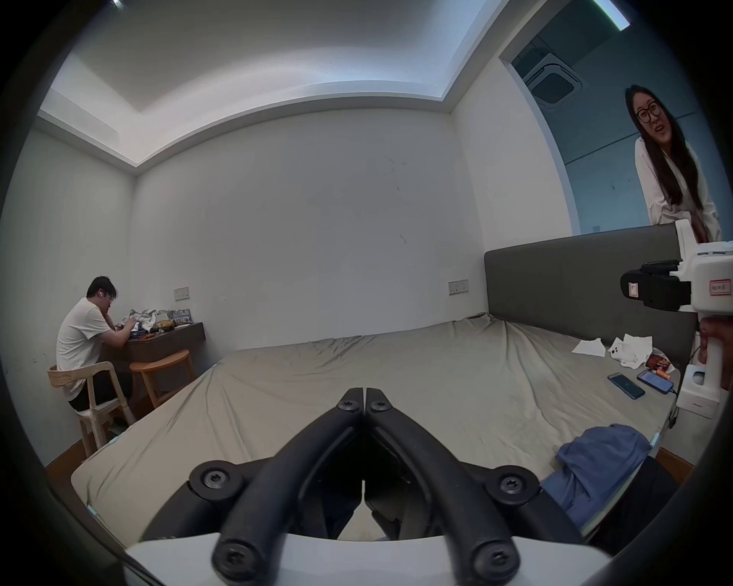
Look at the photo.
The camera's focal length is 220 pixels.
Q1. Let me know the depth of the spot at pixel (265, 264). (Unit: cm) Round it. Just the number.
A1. 141

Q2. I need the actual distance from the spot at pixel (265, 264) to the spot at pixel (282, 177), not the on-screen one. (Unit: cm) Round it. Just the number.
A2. 65

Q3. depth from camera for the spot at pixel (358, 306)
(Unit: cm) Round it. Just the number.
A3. 149

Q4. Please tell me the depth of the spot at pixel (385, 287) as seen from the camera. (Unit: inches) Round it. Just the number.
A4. 59

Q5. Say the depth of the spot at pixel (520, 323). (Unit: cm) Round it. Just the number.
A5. 119

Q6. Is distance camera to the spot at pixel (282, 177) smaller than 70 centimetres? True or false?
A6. False.

